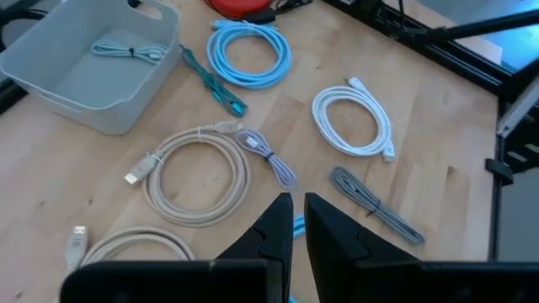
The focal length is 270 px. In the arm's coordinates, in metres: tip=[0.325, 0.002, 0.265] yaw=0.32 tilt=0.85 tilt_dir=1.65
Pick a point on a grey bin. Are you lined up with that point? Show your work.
Grey bin: pixel (98, 89)
Where the gripper would land if lowered straight down: (224, 263)
Offset right in the picture ~ -0.204 m
Offset up in the picture ~ 0.235 m
Picture right, in the arm's axes = (cos(yaw), sin(yaw)) = (cos(0.32), sin(0.32)) = (0.949, 0.315)
Picture up, in the arm's axes = (-sin(yaw), cos(yaw)) = (-0.315, 0.949)
Move = offset right * picture right + offset up * picture up = -0.204 * (0.949, 0.315) + 0.235 * (-0.315, 0.949) = (-0.268, 0.159) m
Target = tip + move = (0.325, 0.002) + (-0.268, 0.159) = (0.057, 0.161) m
Length of the move = sqrt((-0.268)**2 + 0.159**2) = 0.312 m
Lined up (within 0.02 m)? 0.312 >= 0.02, so no
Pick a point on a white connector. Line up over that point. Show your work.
White connector: pixel (77, 242)
Where the gripper would land if lowered straight down: (224, 263)
Offset right in the picture ~ -0.173 m
Offset up in the picture ~ 0.018 m
Picture right, in the arm's axes = (cos(yaw), sin(yaw)) = (cos(0.32), sin(0.32)) = (0.949, 0.315)
Picture up, in the arm's axes = (-sin(yaw), cos(yaw)) = (-0.315, 0.949)
Move = offset right * picture right + offset up * picture up = -0.173 * (0.949, 0.315) + 0.018 * (-0.315, 0.949) = (-0.170, -0.037) m
Target = tip + move = (0.325, 0.002) + (-0.170, -0.037) = (0.155, -0.035) m
Length of the move = sqrt((-0.170)**2 + (-0.037)**2) = 0.174 m
Lined up before moving (within 0.02 m)? 0.174 >= 0.02, so no
